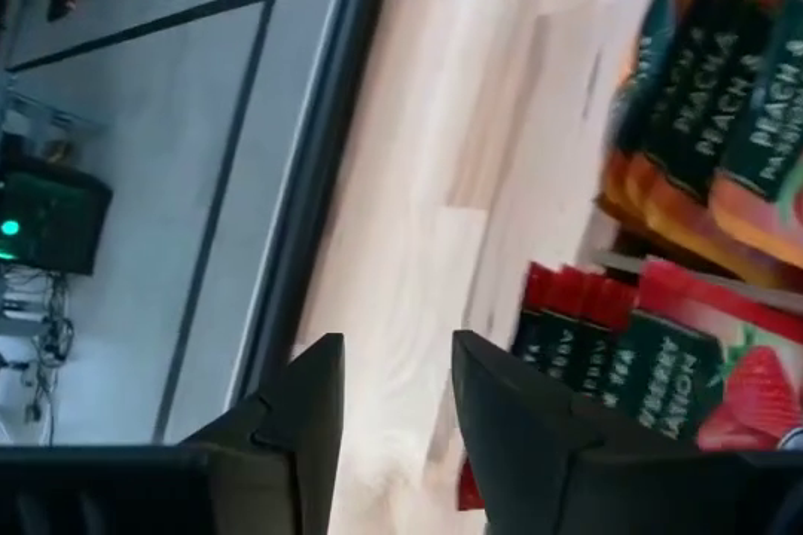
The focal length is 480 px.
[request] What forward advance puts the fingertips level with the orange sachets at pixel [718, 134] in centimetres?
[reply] around 1.3 cm
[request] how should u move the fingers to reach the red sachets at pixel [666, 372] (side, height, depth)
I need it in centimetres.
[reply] right: 6.0 cm, down: 0.3 cm and back: 0.2 cm
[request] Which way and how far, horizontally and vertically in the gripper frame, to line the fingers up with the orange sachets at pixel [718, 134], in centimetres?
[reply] right: 7.0 cm and up: 4.8 cm
